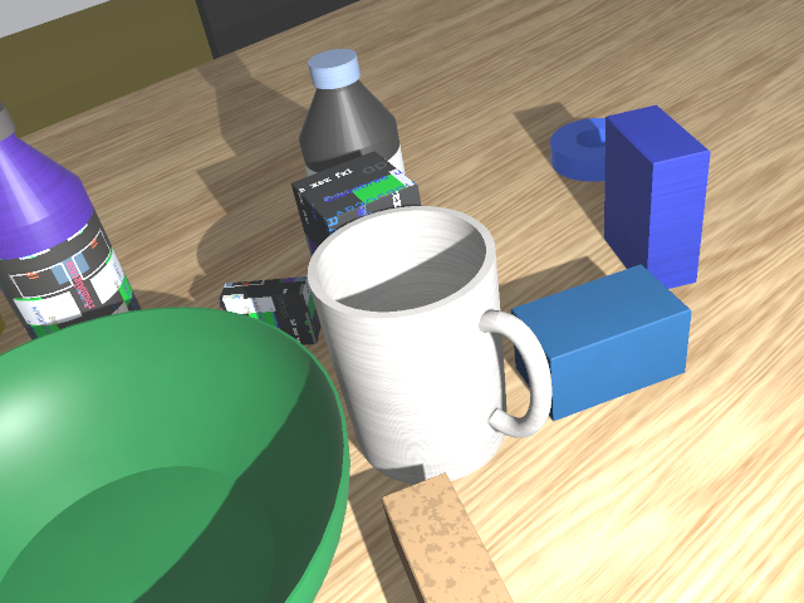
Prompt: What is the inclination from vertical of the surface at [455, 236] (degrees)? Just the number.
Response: 0

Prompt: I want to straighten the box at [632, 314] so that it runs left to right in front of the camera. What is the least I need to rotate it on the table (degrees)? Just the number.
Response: 19

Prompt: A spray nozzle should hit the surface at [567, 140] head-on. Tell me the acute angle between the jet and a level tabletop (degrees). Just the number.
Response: 90

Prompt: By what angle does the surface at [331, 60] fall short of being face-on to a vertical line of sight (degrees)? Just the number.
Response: 1

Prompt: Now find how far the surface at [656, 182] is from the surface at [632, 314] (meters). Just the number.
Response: 0.084

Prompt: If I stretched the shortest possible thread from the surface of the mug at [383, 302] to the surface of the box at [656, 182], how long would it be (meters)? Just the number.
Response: 0.122

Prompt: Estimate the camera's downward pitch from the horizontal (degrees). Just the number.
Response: 38

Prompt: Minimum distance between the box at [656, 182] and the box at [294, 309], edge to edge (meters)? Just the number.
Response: 0.206

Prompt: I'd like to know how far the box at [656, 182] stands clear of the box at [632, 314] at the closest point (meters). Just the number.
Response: 0.029

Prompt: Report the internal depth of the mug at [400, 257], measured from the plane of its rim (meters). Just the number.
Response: 0.109

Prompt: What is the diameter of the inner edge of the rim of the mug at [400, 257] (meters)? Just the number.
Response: 0.080

